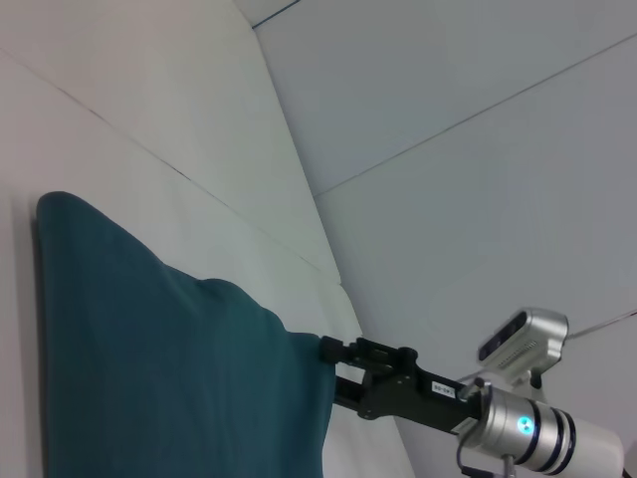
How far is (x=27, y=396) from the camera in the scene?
0.936 feet

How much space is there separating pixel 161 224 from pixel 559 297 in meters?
0.625

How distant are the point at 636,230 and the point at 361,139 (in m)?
0.453

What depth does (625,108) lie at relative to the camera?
916 mm

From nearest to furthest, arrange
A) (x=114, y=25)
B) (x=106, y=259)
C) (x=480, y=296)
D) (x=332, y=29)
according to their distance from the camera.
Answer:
(x=106, y=259) < (x=114, y=25) < (x=480, y=296) < (x=332, y=29)

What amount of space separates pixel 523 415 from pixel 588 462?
0.216 feet

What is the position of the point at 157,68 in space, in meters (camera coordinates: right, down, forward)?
(-0.160, -0.182, 0.634)

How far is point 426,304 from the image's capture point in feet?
3.113

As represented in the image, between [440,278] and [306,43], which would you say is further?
[306,43]

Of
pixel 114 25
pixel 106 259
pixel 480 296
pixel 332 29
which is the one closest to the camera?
pixel 106 259

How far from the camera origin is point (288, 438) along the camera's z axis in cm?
49.2

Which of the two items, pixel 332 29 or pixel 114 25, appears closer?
pixel 114 25

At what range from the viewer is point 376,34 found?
1106 mm

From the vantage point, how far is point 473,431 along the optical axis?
546 mm

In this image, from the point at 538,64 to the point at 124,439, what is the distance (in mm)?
906

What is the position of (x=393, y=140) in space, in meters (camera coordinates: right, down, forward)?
(0.140, -0.177, 1.044)

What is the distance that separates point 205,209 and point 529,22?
0.706m

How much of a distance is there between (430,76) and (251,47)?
1.086 ft

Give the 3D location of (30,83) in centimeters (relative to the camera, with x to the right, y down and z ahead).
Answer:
(-18.5, -10.6, 40.3)

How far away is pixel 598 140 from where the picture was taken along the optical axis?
36.13 inches

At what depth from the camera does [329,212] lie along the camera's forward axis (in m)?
1.052

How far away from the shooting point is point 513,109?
0.981 meters

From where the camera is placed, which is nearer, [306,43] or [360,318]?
[360,318]
